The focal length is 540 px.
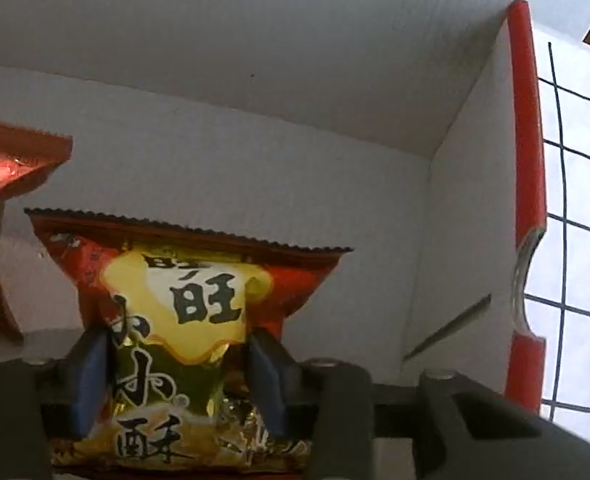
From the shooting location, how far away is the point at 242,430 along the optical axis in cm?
13.5

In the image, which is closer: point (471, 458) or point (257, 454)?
point (471, 458)

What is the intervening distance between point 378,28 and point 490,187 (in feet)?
0.26

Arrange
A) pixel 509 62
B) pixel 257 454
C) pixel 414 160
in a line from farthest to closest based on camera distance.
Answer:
pixel 414 160 → pixel 509 62 → pixel 257 454

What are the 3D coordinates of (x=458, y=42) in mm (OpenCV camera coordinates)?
(66, -74, 194)

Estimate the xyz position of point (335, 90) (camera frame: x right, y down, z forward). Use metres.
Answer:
(0.019, -0.065, 0.232)

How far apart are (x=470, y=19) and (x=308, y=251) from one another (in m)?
0.11

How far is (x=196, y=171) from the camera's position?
0.786ft

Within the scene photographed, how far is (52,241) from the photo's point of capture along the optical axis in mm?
145

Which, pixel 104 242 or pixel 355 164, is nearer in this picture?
pixel 104 242

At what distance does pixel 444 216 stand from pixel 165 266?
4.82 inches

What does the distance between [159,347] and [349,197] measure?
137mm

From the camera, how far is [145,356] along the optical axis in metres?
0.13

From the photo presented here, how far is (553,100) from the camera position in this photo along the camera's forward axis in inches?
11.67

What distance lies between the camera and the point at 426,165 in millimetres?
257

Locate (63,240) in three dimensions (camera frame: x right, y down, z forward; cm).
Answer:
(-6.6, 0.0, 14.4)

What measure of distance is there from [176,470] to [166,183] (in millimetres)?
138

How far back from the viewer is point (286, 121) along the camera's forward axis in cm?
25.5

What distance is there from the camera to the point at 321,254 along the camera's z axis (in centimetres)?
15.7

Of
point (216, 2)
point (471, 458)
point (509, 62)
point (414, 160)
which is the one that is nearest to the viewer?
point (471, 458)

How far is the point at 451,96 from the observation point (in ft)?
0.72

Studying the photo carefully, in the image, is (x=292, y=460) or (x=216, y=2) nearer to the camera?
(x=292, y=460)
